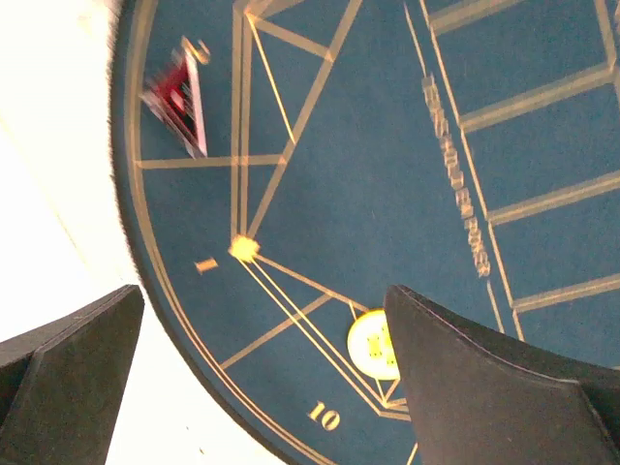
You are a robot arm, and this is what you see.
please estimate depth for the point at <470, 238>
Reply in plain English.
The estimated depth of the point at <470, 238> from the camera is 11.2 in.
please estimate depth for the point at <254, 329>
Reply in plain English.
The estimated depth of the point at <254, 329> from the camera is 12.4 in.
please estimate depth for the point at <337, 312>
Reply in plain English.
The estimated depth of the point at <337, 312> from the camera is 12.0 in.
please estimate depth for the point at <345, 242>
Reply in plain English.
The estimated depth of the point at <345, 242> from the camera is 11.6 in.
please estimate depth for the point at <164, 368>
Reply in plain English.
The estimated depth of the point at <164, 368> from the camera is 13.2 in.
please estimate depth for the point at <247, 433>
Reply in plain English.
The estimated depth of the point at <247, 433> from the camera is 13.2 in.
